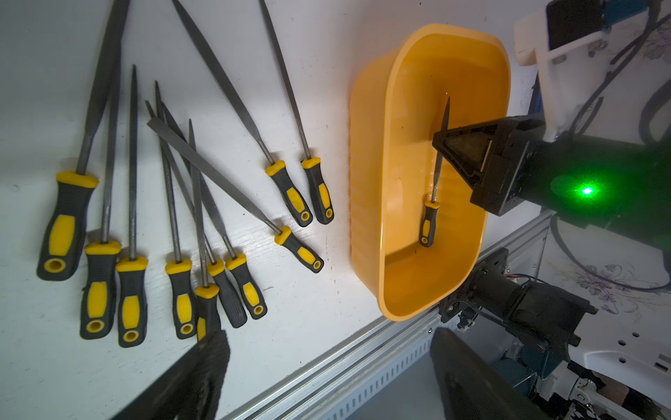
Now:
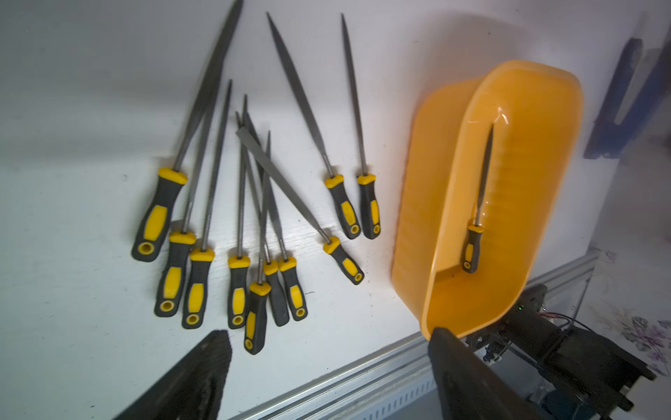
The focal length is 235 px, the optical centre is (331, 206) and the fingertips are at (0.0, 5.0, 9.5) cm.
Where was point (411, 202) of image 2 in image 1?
[357, 183]
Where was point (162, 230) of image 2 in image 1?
[72, 242]
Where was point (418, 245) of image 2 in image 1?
[369, 227]
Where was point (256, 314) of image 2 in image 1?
[206, 319]
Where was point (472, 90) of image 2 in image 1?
[393, 56]
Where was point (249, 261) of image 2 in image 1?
[190, 264]
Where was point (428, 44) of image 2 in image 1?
[356, 16]
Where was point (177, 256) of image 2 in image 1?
[100, 269]
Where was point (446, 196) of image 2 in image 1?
[385, 171]
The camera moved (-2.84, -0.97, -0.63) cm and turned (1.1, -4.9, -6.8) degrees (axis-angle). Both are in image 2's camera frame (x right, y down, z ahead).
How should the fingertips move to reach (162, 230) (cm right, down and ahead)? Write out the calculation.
In image 1: (72, 242)
Lens distortion: small
Corrected for the turn = (72, 242) rotated by (-1.1, 4.9, 6.8) degrees = (110, 216)
Parallax in x = 110 - 162 = -52 px
Pixels from centre = 110 - 331 = -221 px
Depth = (focal length * move right - pixels from centre * move ahead) / parallax = (235 * (-2.84) - (-221) * (-0.63)) / (-52) = (-667.4 - 139.23) / (-52) = -806.63 / (-52) = 15.5 cm
Right of the camera = (x - centre x) * depth / focal length = (162 - 331) * 15.5 / 235 = -11.1 cm
Down from the camera = (y - centre y) * depth / focal length = (230 - 206) * 15.5 / 235 = 1.6 cm
From the fingertips = (right, down, depth) - fingertips = (-11.1, 1.6, 15.5) - (0.0, 5.0, 9.5) = (-11.1, -3.4, 6.0) cm
Would the fingertips close on that exact spot? no
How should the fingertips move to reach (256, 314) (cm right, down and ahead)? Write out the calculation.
In image 1: (206, 319)
Lens distortion: small
Corrected for the turn = (206, 319) rotated by (-1.1, 4.9, 6.8) degrees = (218, 306)
Parallax in x = 218 - 256 = -38 px
Pixels from centre = 218 - 331 = -113 px
Depth = (focal length * move right - pixels from centre * move ahead) / parallax = (235 * (-2.84) - (-113) * (-0.63)) / (-38) = (-667.4 - 71.19) / (-38) = -738.59 / (-38) = 19.4 cm
Right of the camera ~ -6.2 cm
Down from the camera ~ 8.3 cm
From the fingertips = (right, down, depth) - fingertips = (-6.2, 8.3, 19.4) - (0.0, 5.0, 9.5) = (-6.2, 3.3, 9.9) cm
Would the fingertips close on that exact spot? no
